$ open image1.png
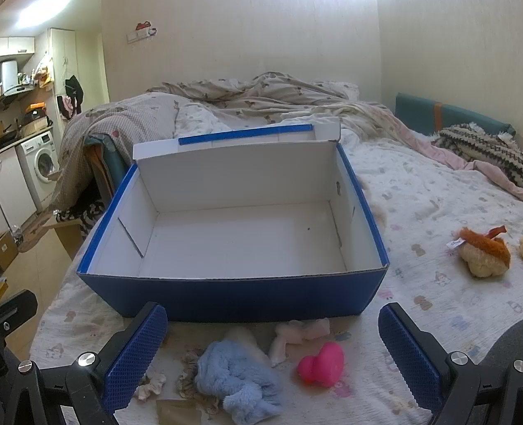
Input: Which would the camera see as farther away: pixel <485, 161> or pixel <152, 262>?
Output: Depth comparison of pixel <485, 161> and pixel <152, 262>: the farther is pixel <485, 161>.
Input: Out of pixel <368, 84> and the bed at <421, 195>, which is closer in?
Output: Of pixel <368, 84> and the bed at <421, 195>, the camera is closer to the bed at <421, 195>.
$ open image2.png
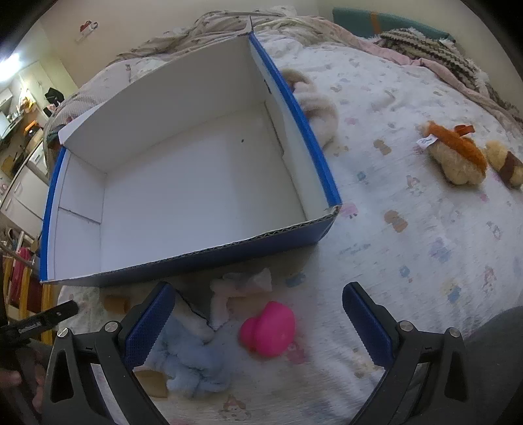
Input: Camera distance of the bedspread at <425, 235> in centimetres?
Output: Along the camera's viewing axis, the bedspread at <425, 235> is 16.3 cm out.
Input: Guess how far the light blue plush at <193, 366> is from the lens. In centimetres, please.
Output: The light blue plush at <193, 366> is at a depth of 13.0 cm.
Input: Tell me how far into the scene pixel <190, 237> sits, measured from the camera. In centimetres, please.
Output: The z-distance from the camera to pixel <190, 237> is 22.8 cm.
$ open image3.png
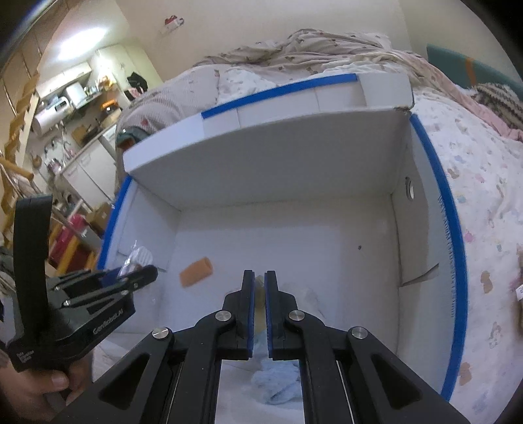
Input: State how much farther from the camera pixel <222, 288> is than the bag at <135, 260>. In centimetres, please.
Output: In this image, pixel <222, 288> is behind the bag at <135, 260> by roughly 6.1 cm.
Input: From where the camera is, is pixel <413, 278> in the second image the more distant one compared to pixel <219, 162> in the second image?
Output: no
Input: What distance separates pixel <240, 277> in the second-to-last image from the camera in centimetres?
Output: The estimated depth of pixel <240, 277> in the second-to-last image from the camera is 18.5 cm.
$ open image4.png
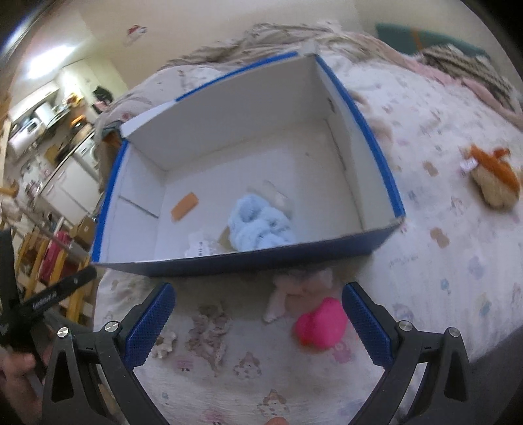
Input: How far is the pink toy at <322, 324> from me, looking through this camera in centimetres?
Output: Seen from the camera, the pink toy at <322, 324> lies at a depth of 15.0 cm.
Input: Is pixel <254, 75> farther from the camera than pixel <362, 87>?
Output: no
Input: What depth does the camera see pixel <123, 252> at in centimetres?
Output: Seen from the camera, pixel <123, 252> lies at a depth of 25.4 cm.
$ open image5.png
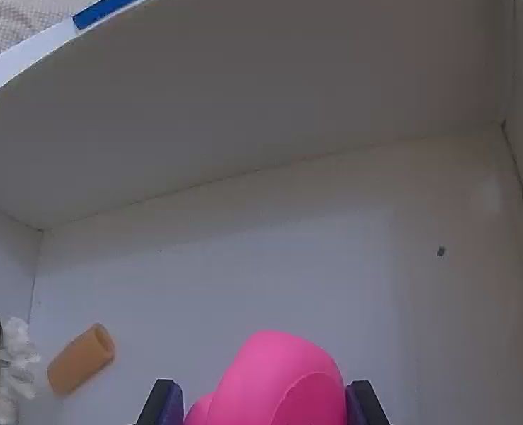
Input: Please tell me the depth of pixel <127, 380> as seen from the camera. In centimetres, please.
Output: The camera's distance to pixel <127, 380> comes out to 22.2 cm.
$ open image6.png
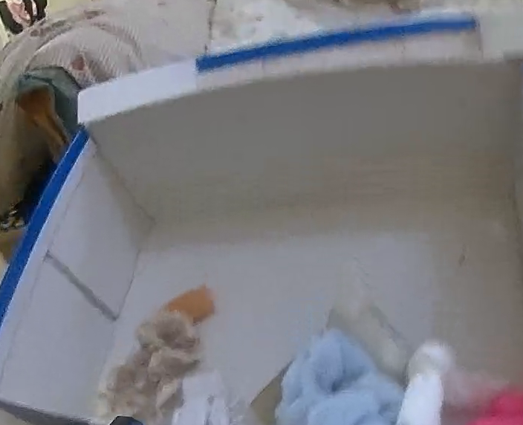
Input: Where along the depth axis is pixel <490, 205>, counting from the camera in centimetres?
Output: Pixel <490, 205> sits 32.1 cm from the camera.
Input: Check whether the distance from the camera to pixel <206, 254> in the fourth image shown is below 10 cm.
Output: no
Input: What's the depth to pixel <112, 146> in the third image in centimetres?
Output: Along the camera's viewing axis, pixel <112, 146> in the third image is 202.9 cm out.
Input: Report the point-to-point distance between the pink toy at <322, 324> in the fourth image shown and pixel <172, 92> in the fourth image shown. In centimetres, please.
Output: The actual distance between the pink toy at <322, 324> in the fourth image shown and pixel <172, 92> in the fourth image shown is close to 102.8 cm.
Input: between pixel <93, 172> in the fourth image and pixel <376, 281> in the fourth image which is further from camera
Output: When pixel <93, 172> in the fourth image and pixel <376, 281> in the fourth image are compared by camera distance, the farther is pixel <93, 172> in the fourth image.
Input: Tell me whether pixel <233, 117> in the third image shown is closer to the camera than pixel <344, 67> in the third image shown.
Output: yes
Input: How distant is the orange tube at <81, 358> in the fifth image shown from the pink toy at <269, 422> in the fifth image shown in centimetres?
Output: The pink toy at <269, 422> in the fifth image shown and the orange tube at <81, 358> in the fifth image shown sit about 18.2 cm from each other.
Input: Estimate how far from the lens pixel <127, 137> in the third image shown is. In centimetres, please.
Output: Seen from the camera, pixel <127, 137> in the third image shown lies at a depth of 44.0 cm.
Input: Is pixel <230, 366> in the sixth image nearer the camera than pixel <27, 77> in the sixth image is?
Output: yes
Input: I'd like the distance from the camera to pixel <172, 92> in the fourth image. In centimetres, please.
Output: Along the camera's viewing axis, pixel <172, 92> in the fourth image is 72.6 cm out.
